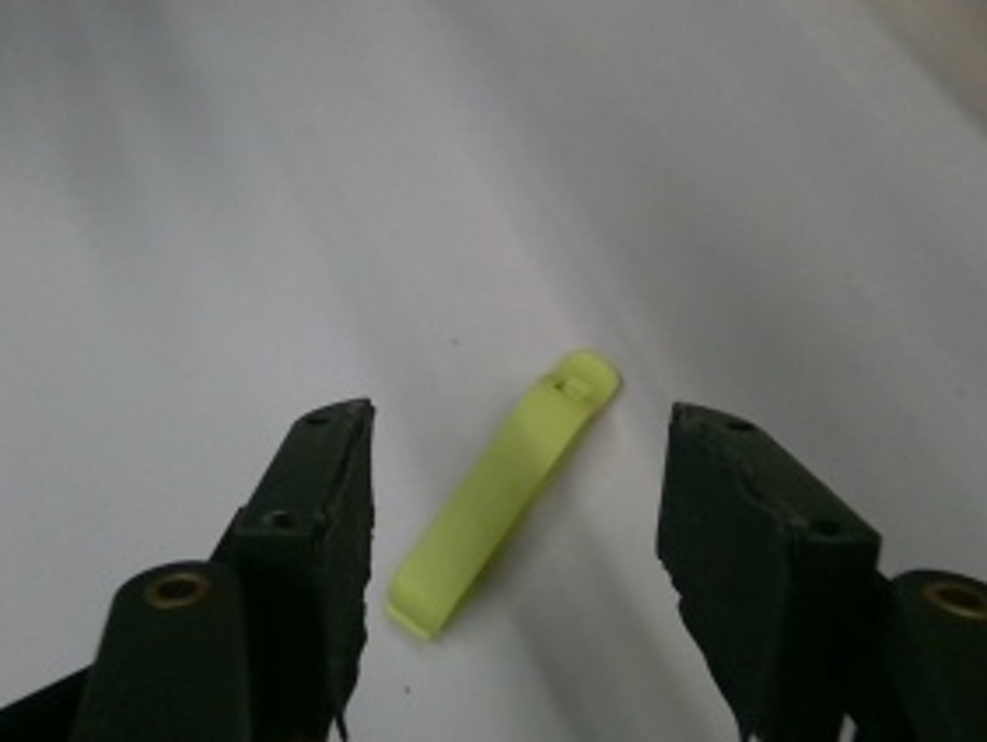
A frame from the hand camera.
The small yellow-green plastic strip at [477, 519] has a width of 1.3 cm.
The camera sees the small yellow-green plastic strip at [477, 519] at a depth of 14.7 cm.
